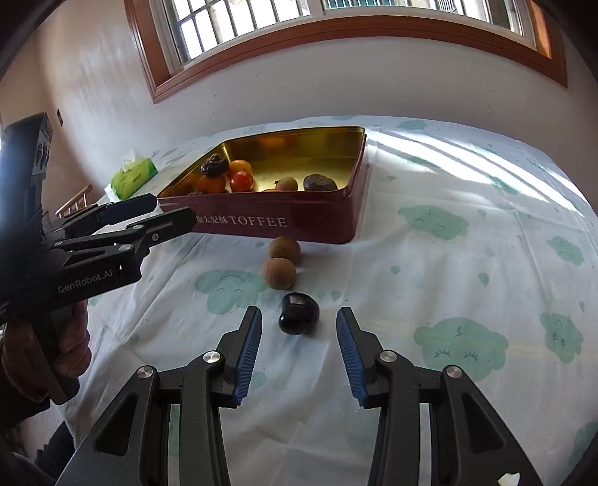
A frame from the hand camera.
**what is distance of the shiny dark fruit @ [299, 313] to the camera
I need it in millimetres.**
133 mm.

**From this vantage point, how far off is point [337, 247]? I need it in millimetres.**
191 mm.

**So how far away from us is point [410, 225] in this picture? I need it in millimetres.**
191 mm.

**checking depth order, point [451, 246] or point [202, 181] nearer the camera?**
Point [451, 246].

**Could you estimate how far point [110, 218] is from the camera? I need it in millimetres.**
153 mm.

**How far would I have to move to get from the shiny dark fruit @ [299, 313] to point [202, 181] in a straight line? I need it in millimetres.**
244 mm.

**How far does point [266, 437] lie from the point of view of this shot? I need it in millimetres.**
100 mm.

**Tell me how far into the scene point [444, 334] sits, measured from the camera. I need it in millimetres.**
119 mm.

